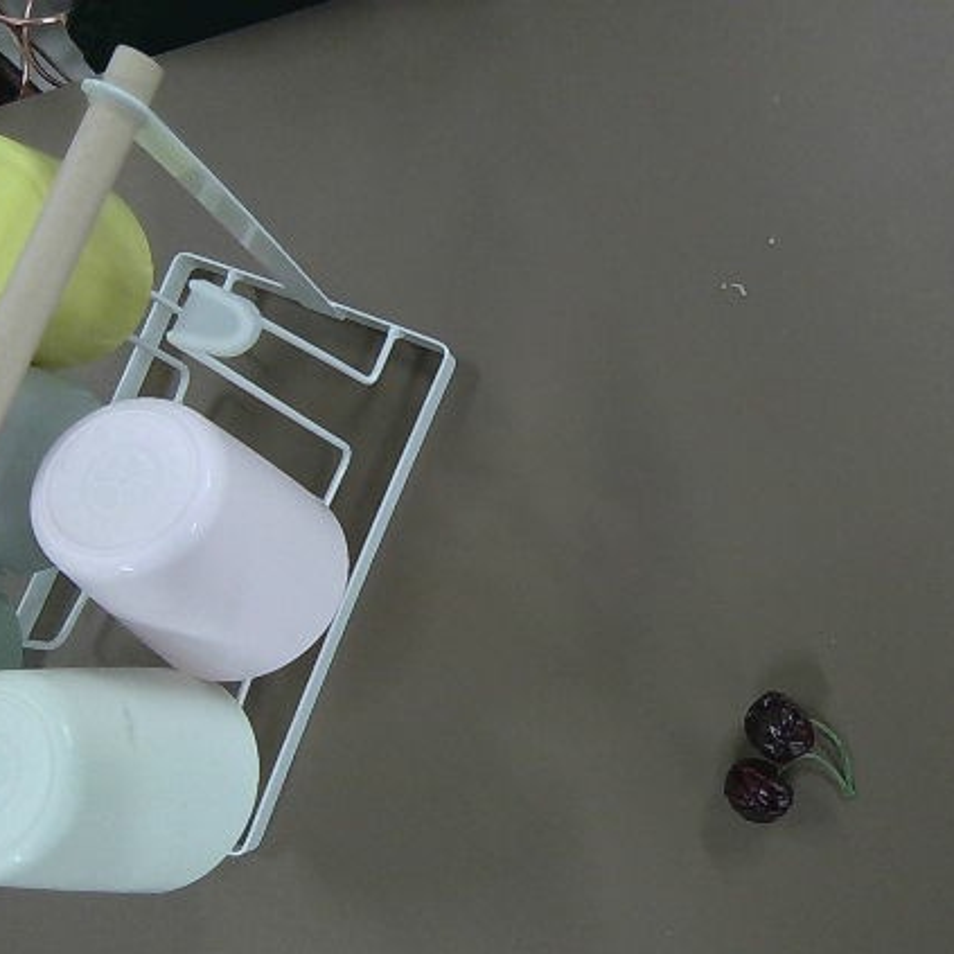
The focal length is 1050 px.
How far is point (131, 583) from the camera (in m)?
0.29
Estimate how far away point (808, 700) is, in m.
0.43
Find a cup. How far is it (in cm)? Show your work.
Pixel: (201, 546)
Endpoints: (59, 442), (317, 635)
Size in pixels = sqrt((317 - 59)^2 + (635 - 442)^2) = 322 px
Real size: about 9.8 cm
Depth = focal length * real size / size in pixels = 1050 * 9.8 / 322 = 32.0 cm
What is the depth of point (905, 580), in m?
0.43
